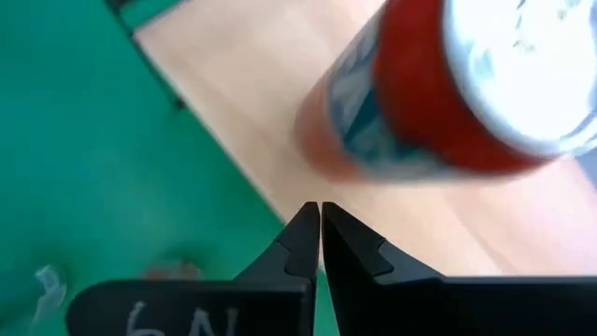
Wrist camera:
- Say whether the point at (449, 244) sits closer to the lens than the point at (73, 147) does. True or false?
- True
- Say whether the can seen at (438, 104) sits closer to the lens than the point at (518, 246) does. True or false?
- True
- Say whether the point at (495, 184) sits closer to the lens than the point at (163, 232) does. True or false?
- True
- Say whether the point at (54, 313) sits closer to the lens than the point at (528, 273) does. True or false?
- False
